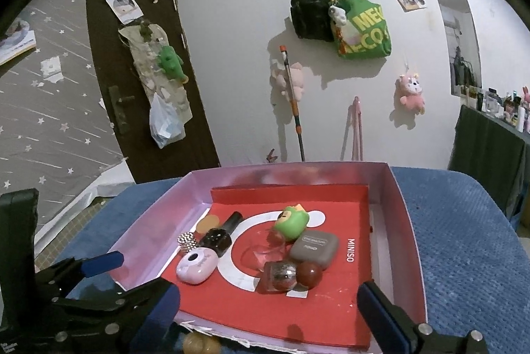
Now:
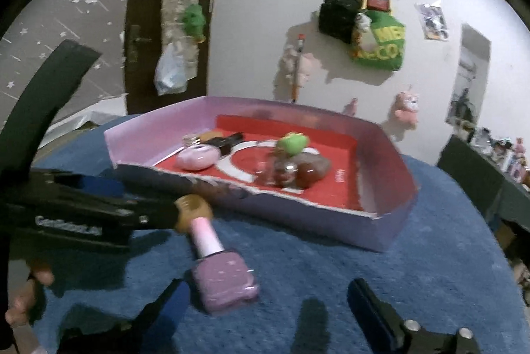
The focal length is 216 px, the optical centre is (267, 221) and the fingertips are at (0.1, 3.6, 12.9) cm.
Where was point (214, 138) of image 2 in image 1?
[210, 231]
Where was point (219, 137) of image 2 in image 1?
[215, 228]
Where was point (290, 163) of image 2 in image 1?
[289, 265]
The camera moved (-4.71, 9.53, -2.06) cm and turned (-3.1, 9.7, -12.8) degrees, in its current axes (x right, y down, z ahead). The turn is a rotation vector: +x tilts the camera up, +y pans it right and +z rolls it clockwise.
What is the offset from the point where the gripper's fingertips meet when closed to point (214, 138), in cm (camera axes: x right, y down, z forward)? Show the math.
In image 1: (210, 231)
Lens distortion: too large to triangulate
Depth: about 28.6 cm
Right of the camera: about -7.5 cm
Down from the camera: about -11.9 cm
Offset = (right, down, depth) - fingertips = (-7.5, -11.9, 28.6) - (0.1, 3.6, 12.9) = (-7.6, -15.5, 15.7) cm
Between the fingers? no
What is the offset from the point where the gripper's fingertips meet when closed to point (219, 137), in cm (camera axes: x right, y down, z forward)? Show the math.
In image 1: (215, 228)
Lens distortion: too large to triangulate
Depth: about 30.3 cm
Right of the camera: about -7.3 cm
Down from the camera: about -12.8 cm
Offset = (right, down, depth) - fingertips = (-7.3, -12.8, 30.3) - (0.1, 3.6, 12.9) = (-7.4, -16.4, 17.4) cm
Between the fingers? no
